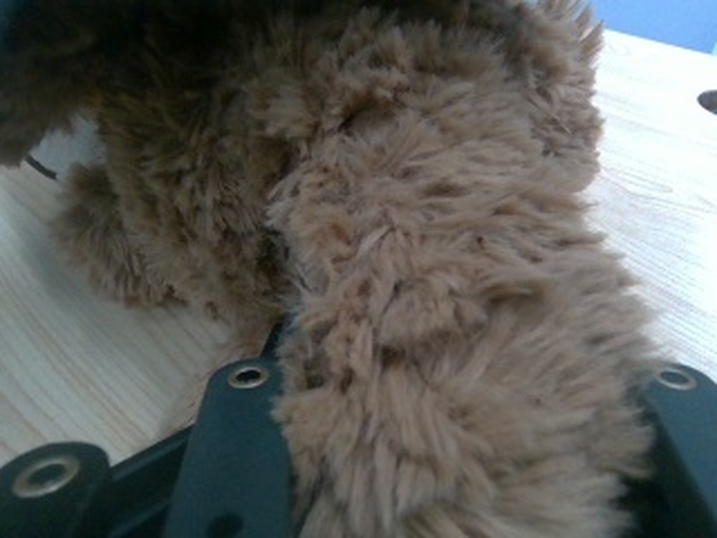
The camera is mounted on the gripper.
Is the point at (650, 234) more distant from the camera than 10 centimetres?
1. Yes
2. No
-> 1
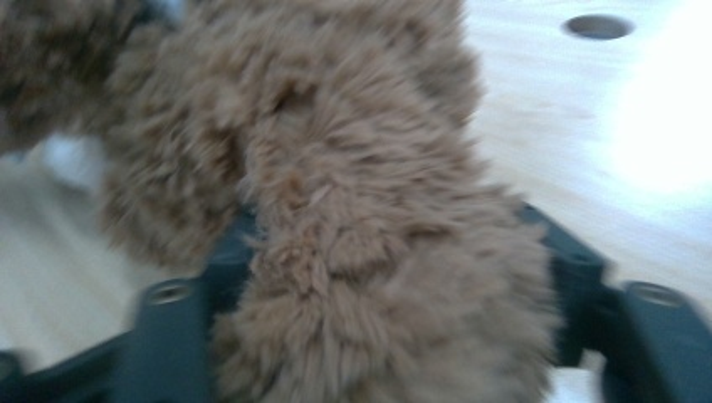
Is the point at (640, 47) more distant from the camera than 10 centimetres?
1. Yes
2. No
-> 1
